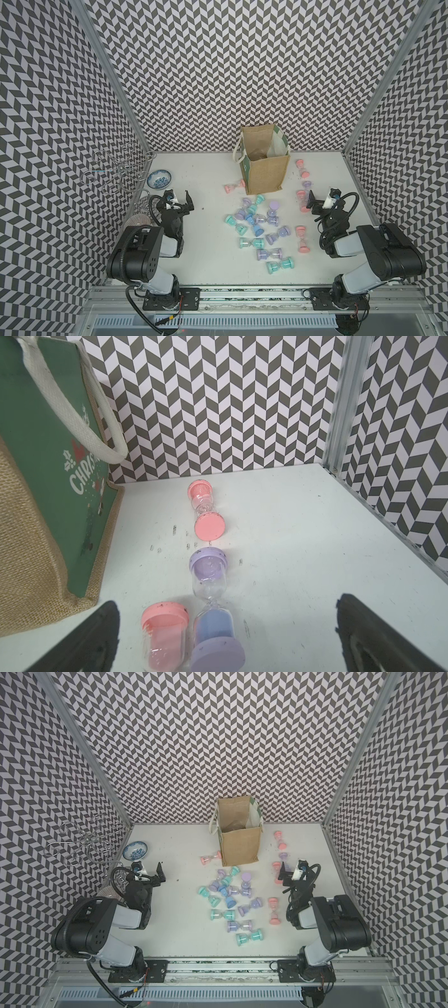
What left-right and up-down translation of the end effector aligns it with the pink hourglass at 164,637, leaving depth alone? Answer: Left 4.1cm and down 10.9cm
Along the approach vector, what's the offset from the TCP to the pink hourglass at 164,637? Answer: Approximately 5.1cm
